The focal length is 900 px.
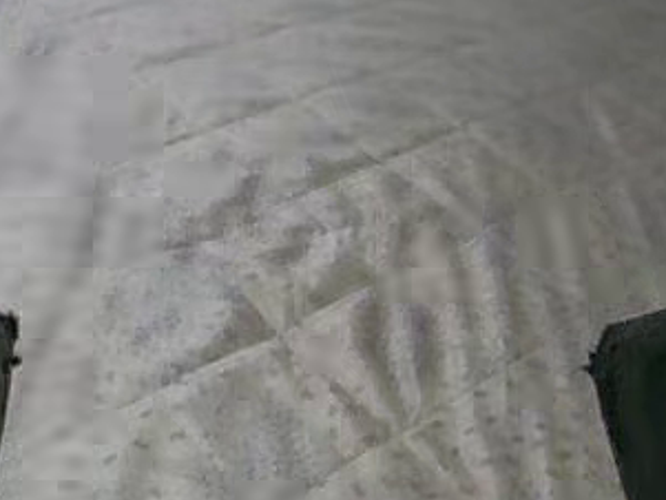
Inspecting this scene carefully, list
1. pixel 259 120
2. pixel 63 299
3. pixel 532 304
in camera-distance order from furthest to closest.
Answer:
pixel 259 120, pixel 532 304, pixel 63 299

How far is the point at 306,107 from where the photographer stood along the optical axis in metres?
0.733

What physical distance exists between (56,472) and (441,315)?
266 mm

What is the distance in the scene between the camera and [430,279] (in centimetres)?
61.0

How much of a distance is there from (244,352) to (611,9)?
2.202 ft

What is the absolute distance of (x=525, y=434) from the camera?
527 millimetres

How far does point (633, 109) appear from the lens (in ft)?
2.797

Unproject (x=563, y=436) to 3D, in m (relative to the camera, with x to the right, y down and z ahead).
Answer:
(0.132, 0.109, 0.532)

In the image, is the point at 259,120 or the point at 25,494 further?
the point at 259,120

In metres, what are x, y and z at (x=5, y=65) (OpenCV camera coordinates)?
(-0.254, -0.143, 0.681)

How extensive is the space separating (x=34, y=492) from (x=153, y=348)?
115mm

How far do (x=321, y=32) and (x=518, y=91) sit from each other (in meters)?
0.184

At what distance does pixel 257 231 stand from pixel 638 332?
20.19 inches

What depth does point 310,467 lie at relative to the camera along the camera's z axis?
47.4 cm

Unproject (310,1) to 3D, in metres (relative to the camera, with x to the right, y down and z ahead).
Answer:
(-0.023, -0.236, 0.872)

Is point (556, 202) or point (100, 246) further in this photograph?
point (556, 202)

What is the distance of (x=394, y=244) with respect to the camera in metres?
0.629

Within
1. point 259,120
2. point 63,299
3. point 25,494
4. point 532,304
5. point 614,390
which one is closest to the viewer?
point 614,390

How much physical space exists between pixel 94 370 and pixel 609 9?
0.741 m

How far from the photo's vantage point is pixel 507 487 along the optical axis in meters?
0.495

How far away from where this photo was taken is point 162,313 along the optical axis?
53.1 centimetres

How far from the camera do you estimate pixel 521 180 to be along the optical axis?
2.372ft

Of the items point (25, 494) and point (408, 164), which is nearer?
point (25, 494)
